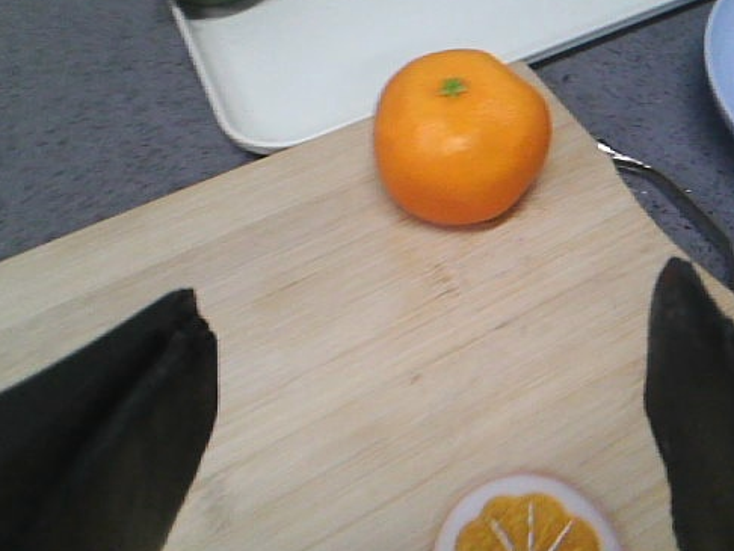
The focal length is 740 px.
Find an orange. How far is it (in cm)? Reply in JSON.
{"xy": [462, 127], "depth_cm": 28.7}
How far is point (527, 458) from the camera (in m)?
0.254
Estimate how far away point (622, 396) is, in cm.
26.6
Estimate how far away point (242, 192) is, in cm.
33.5
